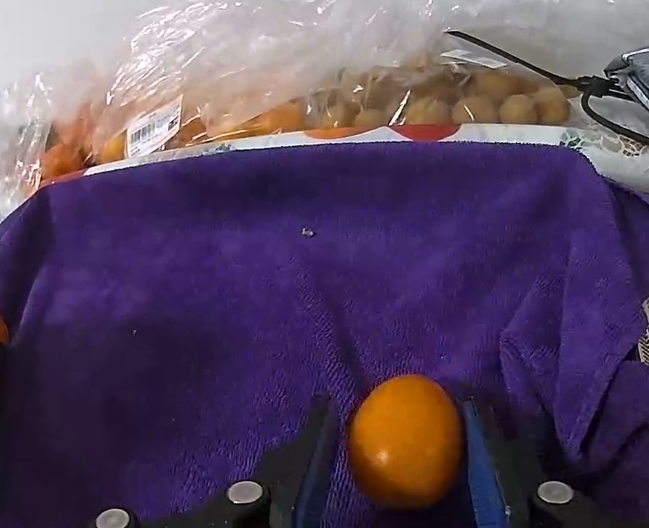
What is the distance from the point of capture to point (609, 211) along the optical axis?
13.4cm

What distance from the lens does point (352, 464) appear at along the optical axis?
4.12 inches

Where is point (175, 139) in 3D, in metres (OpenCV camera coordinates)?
(-0.101, -0.083, 0.279)

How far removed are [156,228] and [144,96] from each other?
0.13 metres

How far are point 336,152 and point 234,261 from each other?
68 millimetres

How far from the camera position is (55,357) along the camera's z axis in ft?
0.63

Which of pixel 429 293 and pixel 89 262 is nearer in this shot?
pixel 429 293

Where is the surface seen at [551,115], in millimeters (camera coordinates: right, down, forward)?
(127, -88, 222)

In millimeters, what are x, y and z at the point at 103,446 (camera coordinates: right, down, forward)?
(-91, 69, 151)

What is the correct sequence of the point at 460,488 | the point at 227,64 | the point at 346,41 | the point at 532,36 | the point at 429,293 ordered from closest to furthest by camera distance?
1. the point at 460,488
2. the point at 429,293
3. the point at 532,36
4. the point at 346,41
5. the point at 227,64

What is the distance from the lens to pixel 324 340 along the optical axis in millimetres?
161

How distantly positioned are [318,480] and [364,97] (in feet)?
0.72

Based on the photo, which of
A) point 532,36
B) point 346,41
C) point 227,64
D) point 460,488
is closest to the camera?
point 460,488

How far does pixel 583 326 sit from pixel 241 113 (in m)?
0.23

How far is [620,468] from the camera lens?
3.19 inches

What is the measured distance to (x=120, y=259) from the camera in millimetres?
231

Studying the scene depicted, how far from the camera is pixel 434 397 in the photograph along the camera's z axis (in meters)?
0.11

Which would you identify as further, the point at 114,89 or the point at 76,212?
the point at 114,89

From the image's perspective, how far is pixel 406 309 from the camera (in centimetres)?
15.9

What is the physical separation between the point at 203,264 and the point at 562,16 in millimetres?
227

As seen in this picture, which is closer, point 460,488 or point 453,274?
point 460,488

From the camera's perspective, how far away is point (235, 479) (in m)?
0.13

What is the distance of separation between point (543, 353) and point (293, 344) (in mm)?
89
